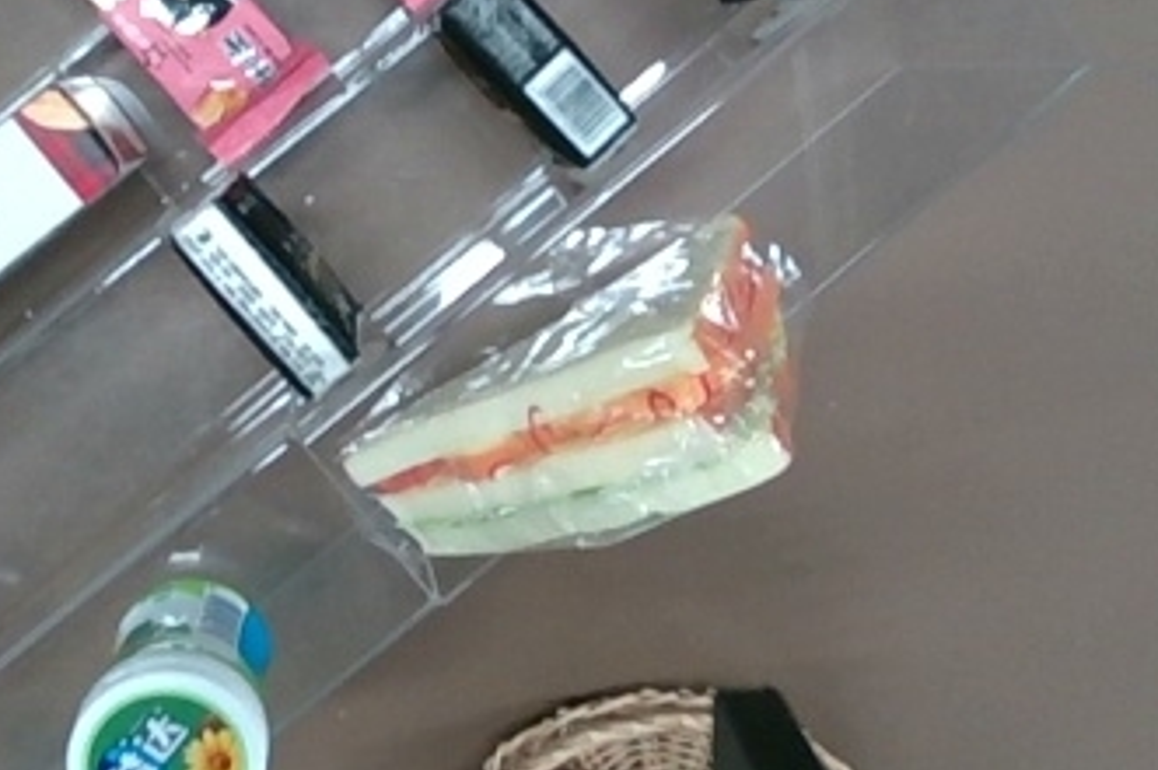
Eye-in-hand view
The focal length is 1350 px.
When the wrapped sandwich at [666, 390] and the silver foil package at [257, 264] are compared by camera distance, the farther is the silver foil package.
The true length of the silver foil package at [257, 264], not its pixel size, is 71 mm.
